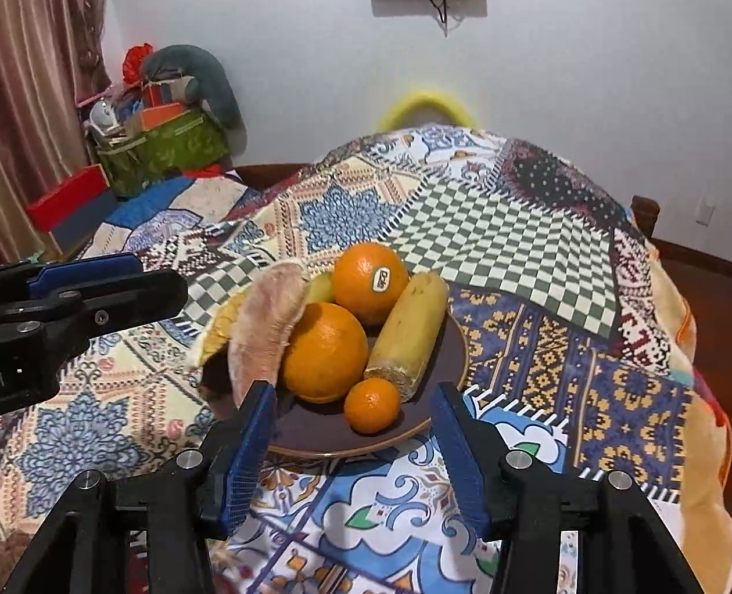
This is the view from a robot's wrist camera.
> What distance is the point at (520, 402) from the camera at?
Somewhere near 22.2 cm.
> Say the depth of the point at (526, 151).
It's roughly 50.8 cm from the lens.
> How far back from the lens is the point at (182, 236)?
40.6 cm, roughly.
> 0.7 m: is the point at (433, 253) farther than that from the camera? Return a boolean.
False
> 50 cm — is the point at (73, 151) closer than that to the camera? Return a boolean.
False
